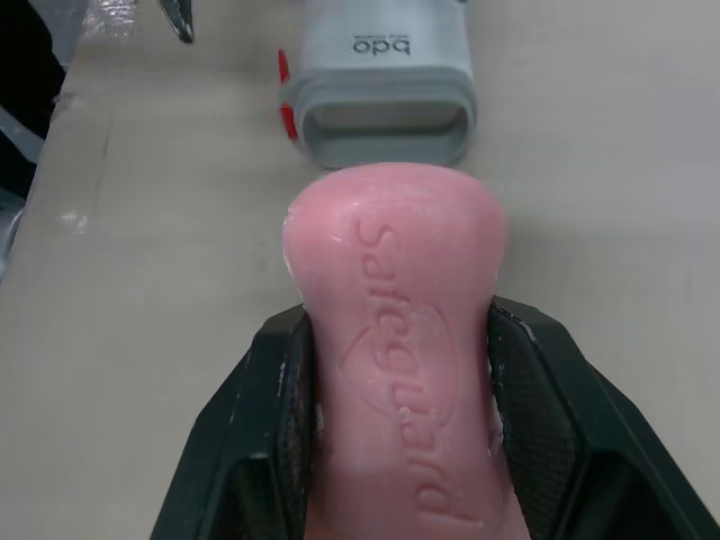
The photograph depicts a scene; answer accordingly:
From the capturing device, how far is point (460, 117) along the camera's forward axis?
0.517 feet

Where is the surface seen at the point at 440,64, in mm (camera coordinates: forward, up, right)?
(154, 72, 28)

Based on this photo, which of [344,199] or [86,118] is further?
[86,118]

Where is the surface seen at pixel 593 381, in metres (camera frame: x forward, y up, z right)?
(0.065, -0.016, 0.034)

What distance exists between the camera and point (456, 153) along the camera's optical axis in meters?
0.166

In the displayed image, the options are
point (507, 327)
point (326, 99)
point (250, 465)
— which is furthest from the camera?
point (326, 99)

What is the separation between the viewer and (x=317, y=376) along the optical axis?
0.085 m

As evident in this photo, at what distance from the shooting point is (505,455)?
8.0cm

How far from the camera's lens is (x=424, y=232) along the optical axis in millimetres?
81

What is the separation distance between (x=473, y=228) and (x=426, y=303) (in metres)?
0.017

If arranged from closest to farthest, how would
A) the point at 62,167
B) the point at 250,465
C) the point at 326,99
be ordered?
the point at 250,465, the point at 326,99, the point at 62,167

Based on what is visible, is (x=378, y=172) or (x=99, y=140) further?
(x=99, y=140)

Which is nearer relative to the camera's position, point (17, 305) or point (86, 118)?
point (17, 305)

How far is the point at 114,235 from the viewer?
0.174 meters

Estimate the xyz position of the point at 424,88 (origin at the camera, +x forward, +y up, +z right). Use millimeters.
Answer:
(150, 63, 22)

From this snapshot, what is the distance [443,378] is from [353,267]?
0.026m

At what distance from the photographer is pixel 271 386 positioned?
0.067 m

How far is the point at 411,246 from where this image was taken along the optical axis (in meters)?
0.080

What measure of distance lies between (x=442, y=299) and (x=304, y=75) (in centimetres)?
11.2

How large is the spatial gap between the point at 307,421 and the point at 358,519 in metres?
0.018

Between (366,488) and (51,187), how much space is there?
0.187m

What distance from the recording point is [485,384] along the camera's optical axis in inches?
3.28

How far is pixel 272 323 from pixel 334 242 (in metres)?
0.019
